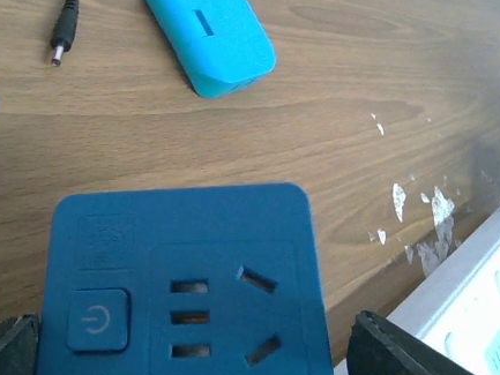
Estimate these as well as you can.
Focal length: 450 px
Prompt: A person facing toward the camera: which side of the blue block located at 206,15 is the power button located at 97,312 on for them, right or left?
Options: right | left
Response: right

Prompt: Would someone who claims the power button located at 97,312 lies right of the image centre be mistaken?
Options: yes | no
Response: yes

Prompt: If an opening were sized for the power button located at 97,312 but the blue block located at 206,15 needed to pass through, would it be too narrow or too wide?
Options: too wide | too narrow
Response: too narrow

Prompt: With two side-by-side cameras at this spot, which would have the smaller pixel offset between views: the blue block located at 206,15 or the power button located at 97,312?
Options: the power button | the blue block
Response: the blue block

Prompt: Would someone be mistaken to describe the power button located at 97,312 as bigger than the blue block located at 206,15?
Options: yes | no
Response: yes

